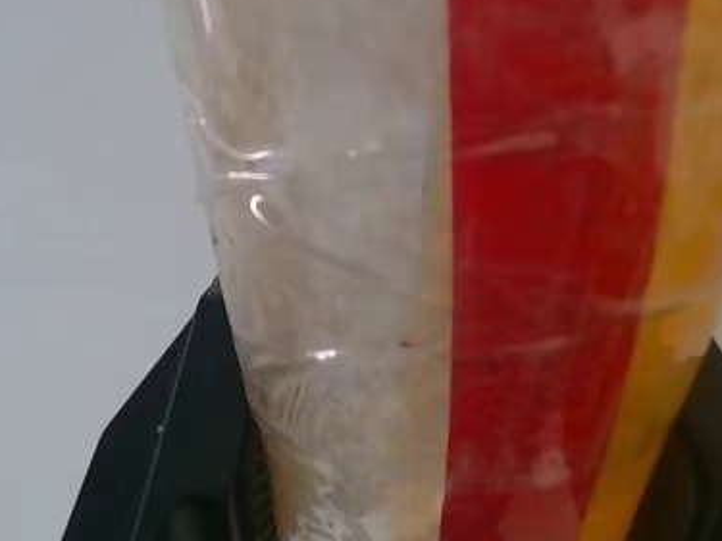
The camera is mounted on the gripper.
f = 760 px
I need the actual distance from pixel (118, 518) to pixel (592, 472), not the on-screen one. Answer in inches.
approx. 1.6 inches
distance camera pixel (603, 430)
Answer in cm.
approx. 6.5 centimeters
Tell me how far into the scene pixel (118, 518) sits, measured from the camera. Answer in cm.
approx. 6.3 centimeters
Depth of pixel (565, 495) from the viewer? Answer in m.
approx. 0.067 meters
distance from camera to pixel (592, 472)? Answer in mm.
approx. 67 millimeters
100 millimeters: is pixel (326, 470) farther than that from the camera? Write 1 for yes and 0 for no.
0
